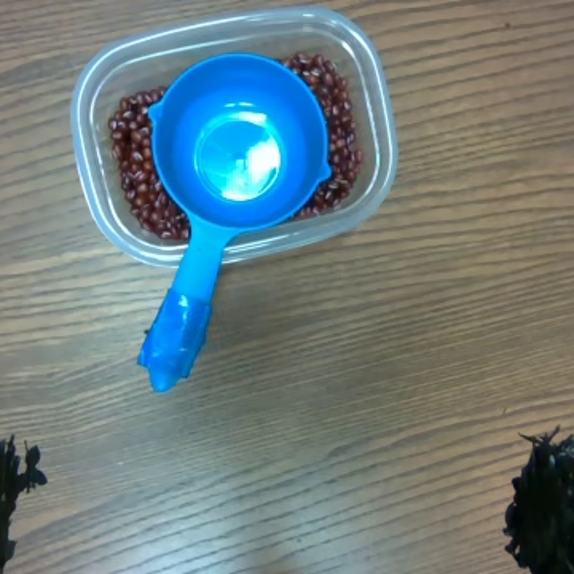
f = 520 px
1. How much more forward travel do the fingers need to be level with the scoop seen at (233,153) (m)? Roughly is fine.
About 0.23 meters.
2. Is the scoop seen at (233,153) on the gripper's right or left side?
Left.
